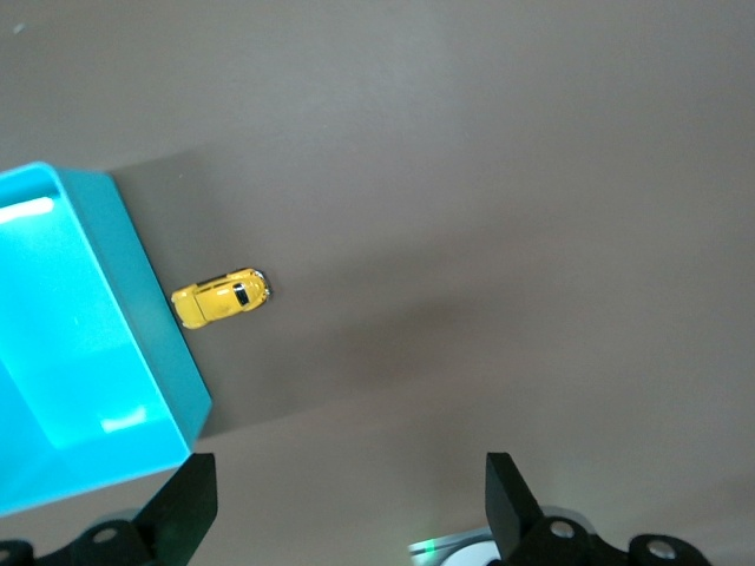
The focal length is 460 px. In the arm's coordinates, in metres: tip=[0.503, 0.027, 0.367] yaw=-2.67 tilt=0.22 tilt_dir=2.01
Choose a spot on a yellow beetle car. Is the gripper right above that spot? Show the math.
Yellow beetle car: at (208, 301)
Where the gripper would land: (373, 243)
Gap right in the image: about -0.181 m
Gap up in the image: about -0.053 m
Image right, in the arm's axes = (cos(yaw), sin(yaw)) = (cos(-2.67), sin(-2.67)) = (-0.891, -0.454)
Image up, in the arm's axes = (-sin(yaw), cos(yaw)) = (0.454, -0.891)
Move = gap right * image right + gap up * image up = -0.181 * (-0.891, -0.454) + (-0.053) * (0.454, -0.891) = (0.137, 0.129) m
Goal = tip + move = (0.503, 0.027) + (0.137, 0.129) = (0.640, 0.156) m
Distance to move = sqrt(0.137^2 + 0.129^2) = 0.188 m
Lined up (within 0.02 m)? 0.188 >= 0.02, so no
